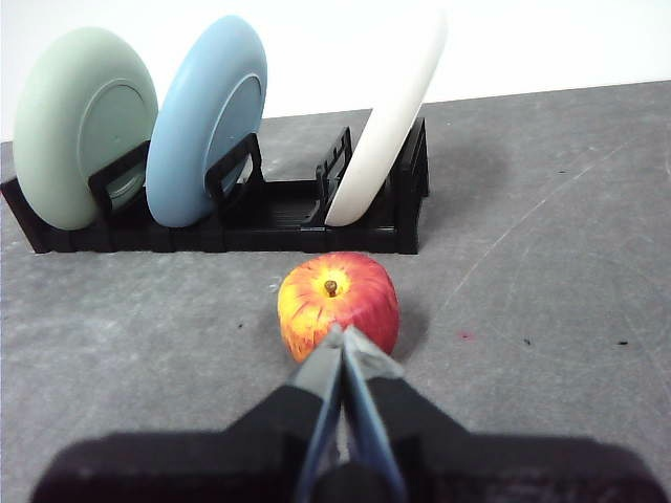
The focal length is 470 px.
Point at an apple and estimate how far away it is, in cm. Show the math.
Position in the image: (343, 288)
Edges: (277, 309), (397, 299)
Span in pixels = sqrt((397 - 277)**2 + (309 - 299)**2) = 120 px
Real span ~ 6.8 cm
Depth = focal length * real span / span in pixels = 470 * 6.8 / 120 = 26.6 cm
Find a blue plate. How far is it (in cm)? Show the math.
Position in the image: (213, 105)
Edges: (157, 221), (253, 30)
Span in pixels = sqrt((253 - 157)**2 + (221 - 30)**2) = 214 px
Real span ~ 18.1 cm
Depth = focal length * real span / span in pixels = 470 * 18.1 / 214 = 39.8 cm
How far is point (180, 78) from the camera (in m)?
0.340
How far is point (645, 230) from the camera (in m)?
0.371
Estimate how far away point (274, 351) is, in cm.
32.0
